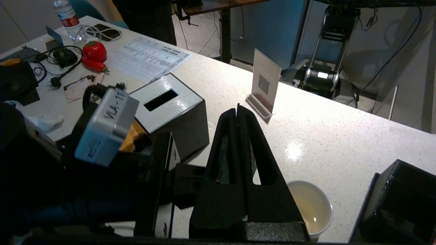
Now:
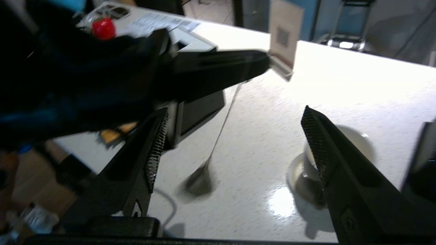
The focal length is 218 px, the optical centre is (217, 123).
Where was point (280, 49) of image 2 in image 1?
[262, 93]
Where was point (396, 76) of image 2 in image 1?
[358, 125]
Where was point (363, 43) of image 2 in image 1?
[337, 74]
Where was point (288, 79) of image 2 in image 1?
[266, 122]
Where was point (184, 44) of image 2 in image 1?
[175, 93]
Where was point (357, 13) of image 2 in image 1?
[334, 44]
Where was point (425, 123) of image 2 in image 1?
[377, 174]
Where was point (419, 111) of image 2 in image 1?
[373, 161]
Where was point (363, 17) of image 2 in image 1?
[339, 50]
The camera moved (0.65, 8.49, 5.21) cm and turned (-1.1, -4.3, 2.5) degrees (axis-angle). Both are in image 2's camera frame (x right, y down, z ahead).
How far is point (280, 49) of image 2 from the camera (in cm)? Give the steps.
Match in image 1: (262, 93)
Lens distortion: small
With the camera's turn undone = (262, 93) rotated by (1.1, 4.3, -2.5) degrees = (278, 86)
Disparity in y = 86 - 49 = 37 px
Pixels from centre = 86 - 123 = -37 px
Depth = (focal length * move down - pixels from centre * move ahead) / disparity = (218 * 8.49 - (-37) * 5.21) / 37 = (1850.82 - (-192.77)) / 37 = 2043.59 / 37 = 55.2 cm
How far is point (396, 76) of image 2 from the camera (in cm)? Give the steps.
Match in image 1: (358, 125)
Lens distortion: small
With the camera's turn undone = (358, 125) rotated by (1.1, 4.3, -2.5) degrees = (382, 114)
Disparity in y = 114 - 76 = 38 px
Pixels from centre = 114 - 123 = -9 px
Depth = (focal length * move down - pixels from centre * move ahead) / disparity = (218 * 8.49 - (-9) * 5.21) / 38 = (1850.82 - (-46.89)) / 38 = 1897.71 / 38 = 49.9 cm
